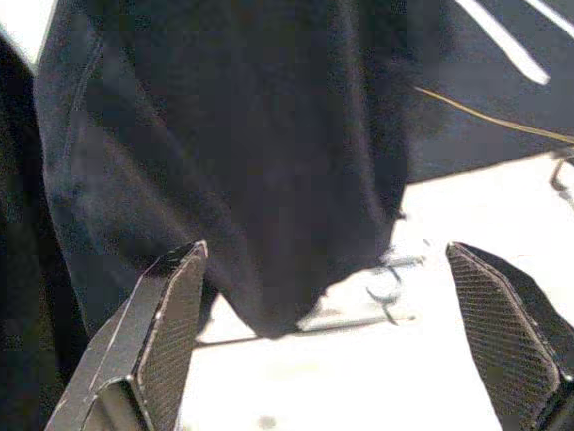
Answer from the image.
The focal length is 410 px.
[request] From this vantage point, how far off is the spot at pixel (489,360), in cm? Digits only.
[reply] 9.0
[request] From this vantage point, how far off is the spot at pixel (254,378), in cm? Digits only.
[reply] 84.8
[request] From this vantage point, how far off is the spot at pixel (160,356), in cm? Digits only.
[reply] 7.5
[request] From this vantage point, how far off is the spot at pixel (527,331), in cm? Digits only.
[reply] 7.5
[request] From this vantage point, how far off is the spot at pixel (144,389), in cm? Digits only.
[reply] 6.9
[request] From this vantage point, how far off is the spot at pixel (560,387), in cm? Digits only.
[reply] 6.6
